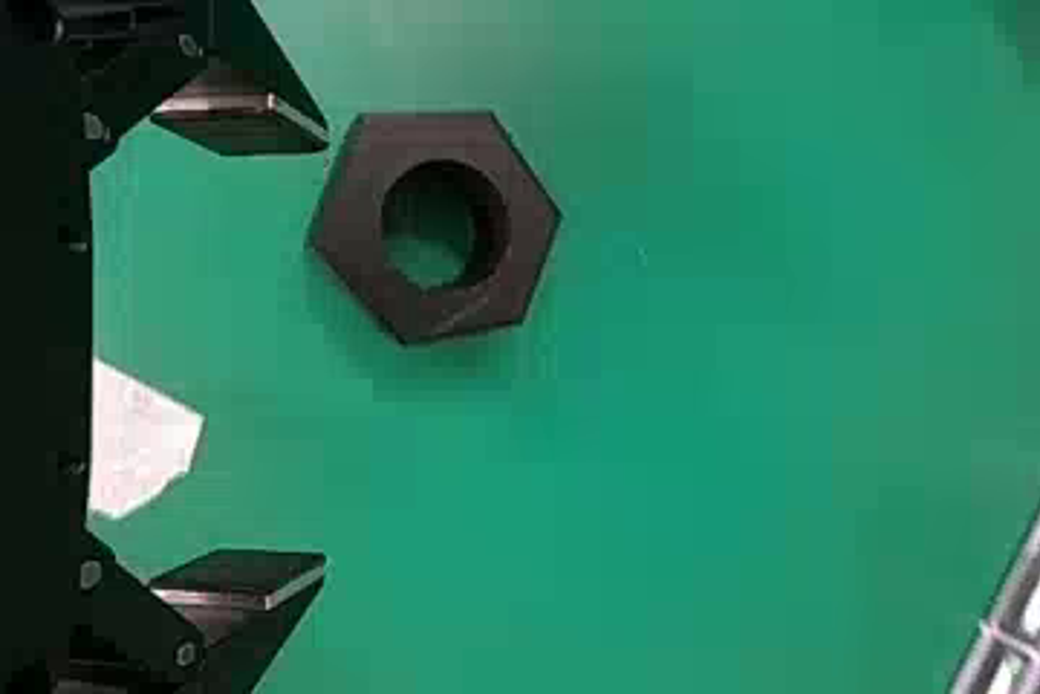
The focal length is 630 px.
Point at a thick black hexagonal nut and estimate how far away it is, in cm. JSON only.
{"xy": [452, 146], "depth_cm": 23.7}
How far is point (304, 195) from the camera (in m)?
0.264
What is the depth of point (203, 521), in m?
0.264
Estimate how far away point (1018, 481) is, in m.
0.554
